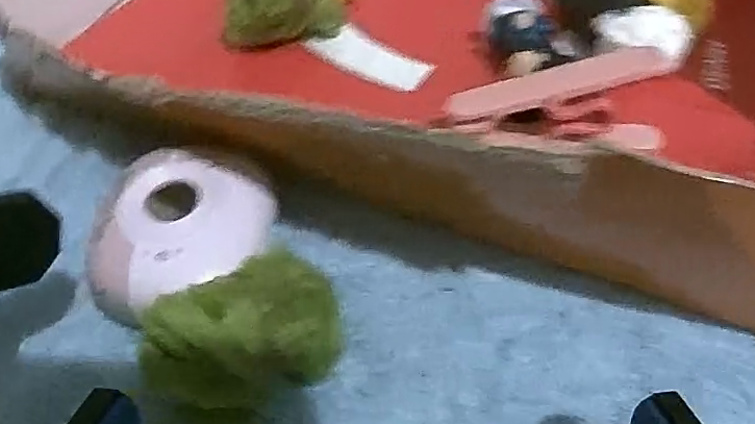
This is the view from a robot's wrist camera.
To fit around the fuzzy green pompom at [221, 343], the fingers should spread 26 mm.
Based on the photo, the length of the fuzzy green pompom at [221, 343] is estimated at 42 mm.
